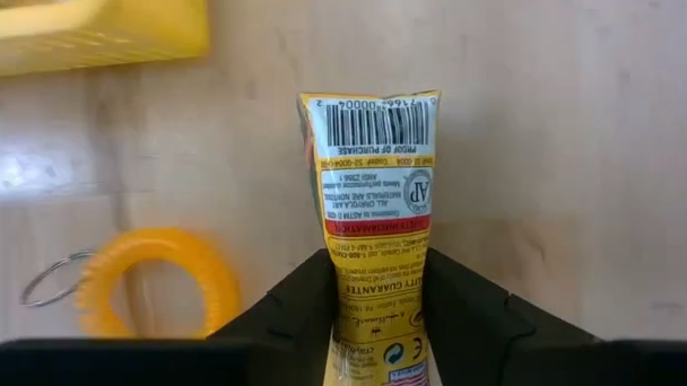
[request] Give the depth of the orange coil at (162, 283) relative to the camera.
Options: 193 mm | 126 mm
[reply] 126 mm
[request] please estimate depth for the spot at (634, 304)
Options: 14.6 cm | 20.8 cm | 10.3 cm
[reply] 10.3 cm
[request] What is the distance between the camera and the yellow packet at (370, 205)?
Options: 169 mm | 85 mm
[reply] 85 mm
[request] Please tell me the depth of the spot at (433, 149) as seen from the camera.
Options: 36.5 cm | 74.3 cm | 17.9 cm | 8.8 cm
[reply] 8.8 cm
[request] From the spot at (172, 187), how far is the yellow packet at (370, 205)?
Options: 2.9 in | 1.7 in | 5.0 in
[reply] 2.9 in
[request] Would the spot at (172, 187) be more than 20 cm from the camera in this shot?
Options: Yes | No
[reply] No
